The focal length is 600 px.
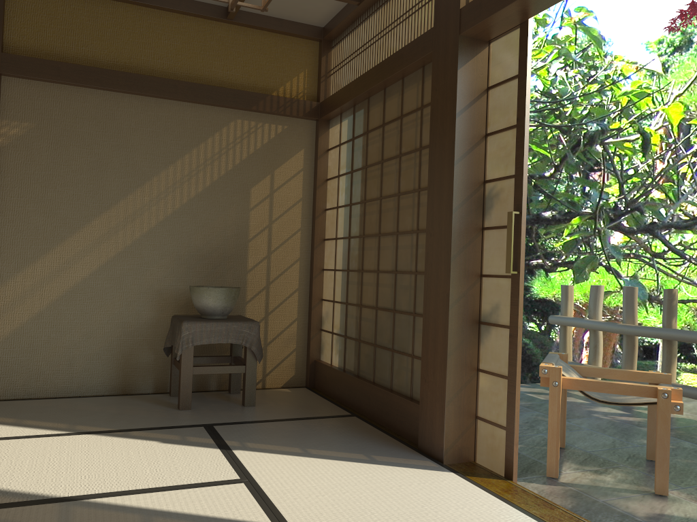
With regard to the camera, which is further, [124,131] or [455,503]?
[124,131]

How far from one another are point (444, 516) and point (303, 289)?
284 centimetres

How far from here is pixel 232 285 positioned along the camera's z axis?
15.7 feet

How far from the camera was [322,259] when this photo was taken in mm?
5022

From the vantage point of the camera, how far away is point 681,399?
3076mm

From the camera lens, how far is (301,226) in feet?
16.5

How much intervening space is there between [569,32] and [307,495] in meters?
8.26

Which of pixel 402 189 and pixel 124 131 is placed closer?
pixel 402 189

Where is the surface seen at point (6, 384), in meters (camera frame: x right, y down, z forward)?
(-2.36, 0.85, 4.17)

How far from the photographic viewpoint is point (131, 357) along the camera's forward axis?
177 inches

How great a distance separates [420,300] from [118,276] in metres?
2.30

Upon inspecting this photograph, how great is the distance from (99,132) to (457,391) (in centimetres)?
315

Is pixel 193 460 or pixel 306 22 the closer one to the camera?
pixel 193 460

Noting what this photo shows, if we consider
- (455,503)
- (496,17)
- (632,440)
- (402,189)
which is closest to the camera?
(455,503)

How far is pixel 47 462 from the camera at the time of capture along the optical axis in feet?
9.43

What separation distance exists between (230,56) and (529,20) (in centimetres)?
264

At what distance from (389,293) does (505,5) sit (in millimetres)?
1857

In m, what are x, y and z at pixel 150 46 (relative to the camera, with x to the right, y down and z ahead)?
(-1.49, -1.62, 4.55)

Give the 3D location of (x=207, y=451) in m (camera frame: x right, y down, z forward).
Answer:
(-0.73, 0.99, 3.14)

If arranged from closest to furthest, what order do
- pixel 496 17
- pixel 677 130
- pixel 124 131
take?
pixel 496 17, pixel 124 131, pixel 677 130

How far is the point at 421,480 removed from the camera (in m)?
2.83

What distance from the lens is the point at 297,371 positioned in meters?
5.02

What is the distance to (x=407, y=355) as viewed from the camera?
367 cm
